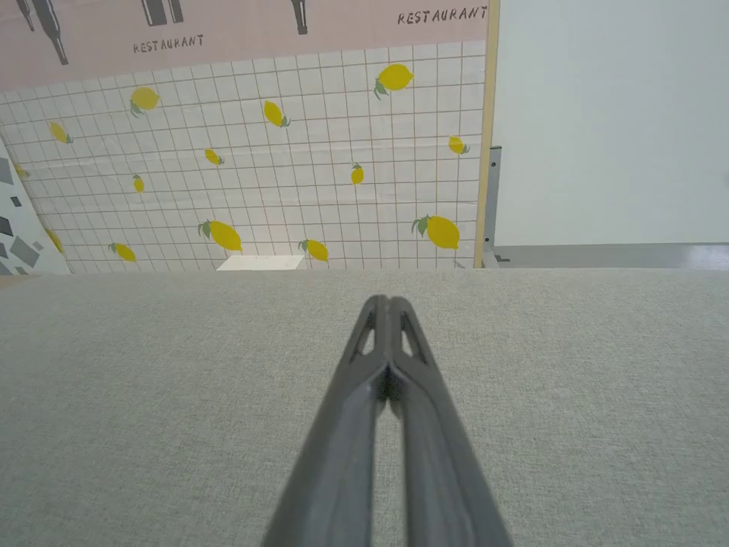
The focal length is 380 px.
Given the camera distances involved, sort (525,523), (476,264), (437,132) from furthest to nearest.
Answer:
(476,264) > (437,132) > (525,523)

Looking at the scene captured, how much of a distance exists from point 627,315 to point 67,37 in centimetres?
120.3

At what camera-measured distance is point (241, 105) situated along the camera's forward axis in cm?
86.7

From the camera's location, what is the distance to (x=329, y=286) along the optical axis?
1.425 feet

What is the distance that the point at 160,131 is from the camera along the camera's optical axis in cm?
92.5

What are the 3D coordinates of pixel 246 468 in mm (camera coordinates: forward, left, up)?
(233, 73, -121)

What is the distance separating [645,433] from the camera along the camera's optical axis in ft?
0.746

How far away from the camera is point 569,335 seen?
1.038 ft

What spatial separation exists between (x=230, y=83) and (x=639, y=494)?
0.963 meters

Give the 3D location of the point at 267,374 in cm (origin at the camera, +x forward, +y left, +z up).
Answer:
(30.3, 7.7, -8.1)

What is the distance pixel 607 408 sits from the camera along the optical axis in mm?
246

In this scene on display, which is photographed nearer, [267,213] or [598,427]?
[598,427]

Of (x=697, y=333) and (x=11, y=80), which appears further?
(x=11, y=80)

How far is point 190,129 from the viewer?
91.1 centimetres

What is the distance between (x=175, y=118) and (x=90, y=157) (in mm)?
291

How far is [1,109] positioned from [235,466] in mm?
1257

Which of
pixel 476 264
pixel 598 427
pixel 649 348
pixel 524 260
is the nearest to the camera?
pixel 598 427

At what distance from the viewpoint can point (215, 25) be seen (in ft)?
2.588

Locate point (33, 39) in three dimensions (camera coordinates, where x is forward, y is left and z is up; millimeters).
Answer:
(856, 780, 550)

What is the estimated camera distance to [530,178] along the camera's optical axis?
1001mm

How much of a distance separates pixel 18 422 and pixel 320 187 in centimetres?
74.5

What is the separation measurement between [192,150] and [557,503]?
1.008 metres

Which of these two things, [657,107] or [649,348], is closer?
[649,348]
